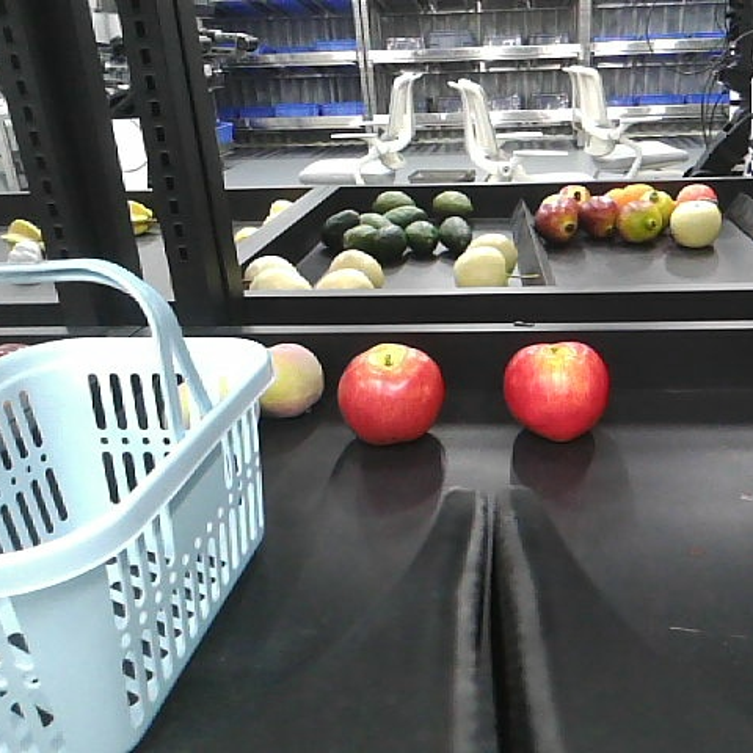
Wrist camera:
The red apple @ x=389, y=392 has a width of 0.098 meters.
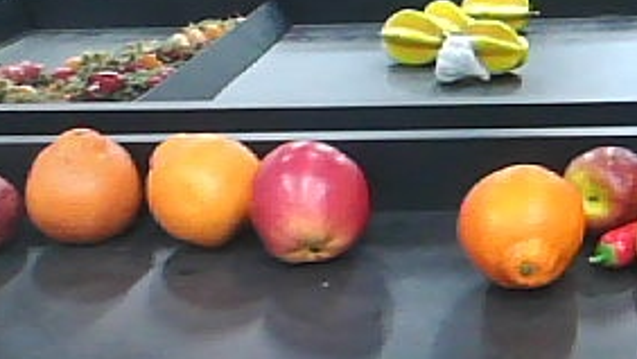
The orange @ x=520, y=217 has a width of 0.093 meters.
